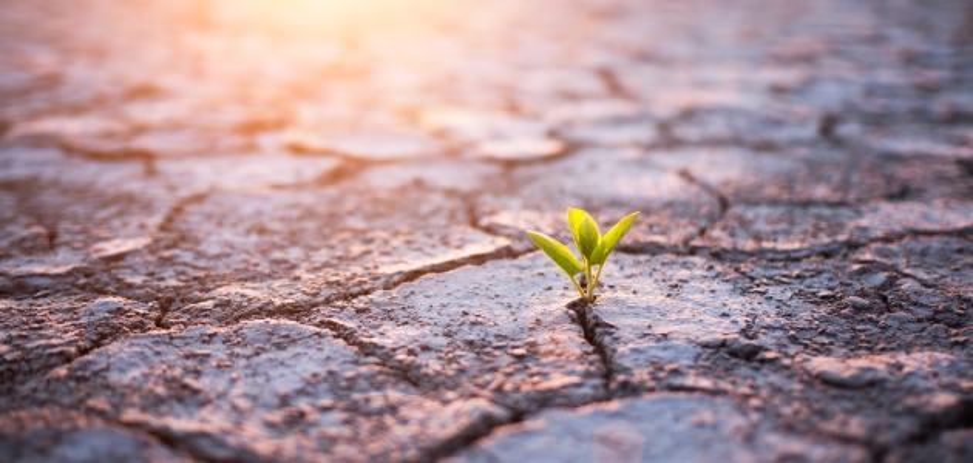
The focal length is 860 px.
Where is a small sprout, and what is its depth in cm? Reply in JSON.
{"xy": [586, 247], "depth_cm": 41.8}
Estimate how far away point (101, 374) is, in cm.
37.6
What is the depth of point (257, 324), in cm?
41.8
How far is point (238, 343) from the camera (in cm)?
40.2
